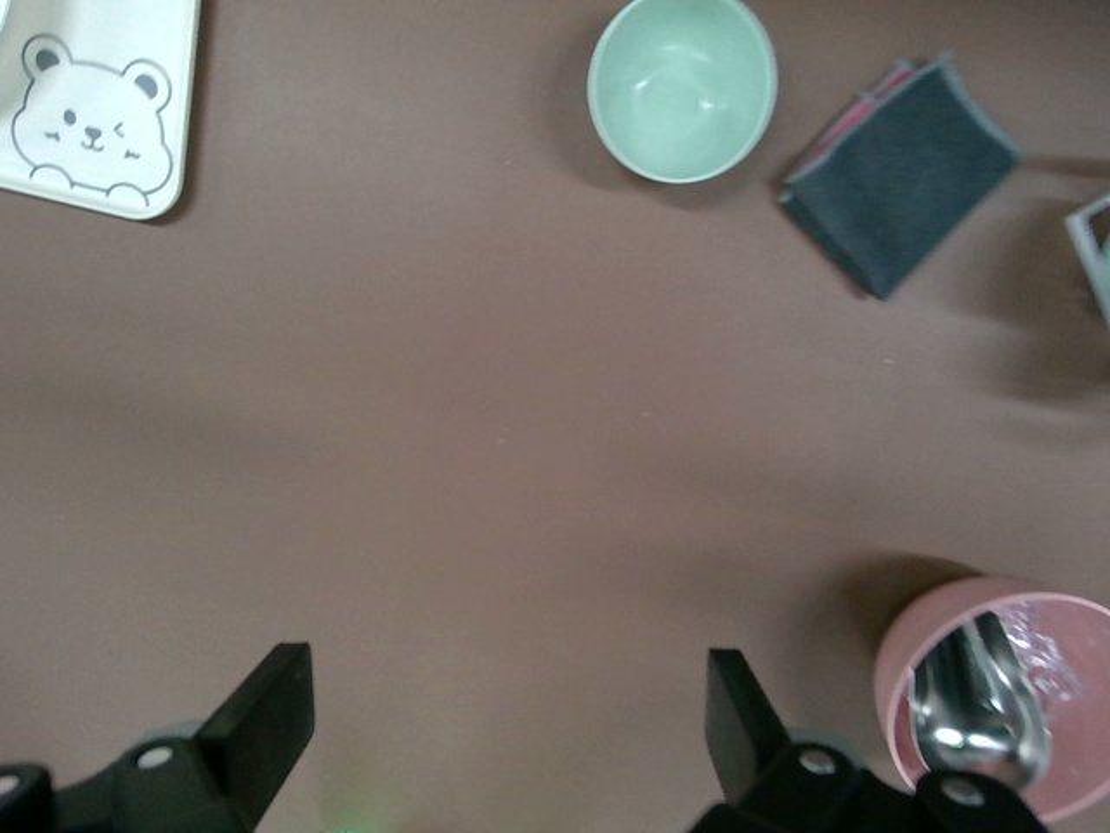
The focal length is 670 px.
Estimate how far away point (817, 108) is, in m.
0.486
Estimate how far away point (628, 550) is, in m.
0.565
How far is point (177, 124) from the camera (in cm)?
48.5
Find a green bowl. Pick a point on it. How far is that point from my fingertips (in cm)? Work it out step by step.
Where the fingertips would meet: at (515, 663), depth: about 16.4 cm
Green bowl: at (684, 78), depth: about 47.0 cm
Forward = object depth - fingertip depth = 47.0 - 16.4 = 30.6 cm
Right of the fingertips: about 9.9 cm
Down from the fingertips: about -29.9 cm
Total distance = sqrt(forward^2 + right^2 + down^2) = sqrt(30.6^2 + 9.9^2 + (-29.9)^2) = 43.9 cm
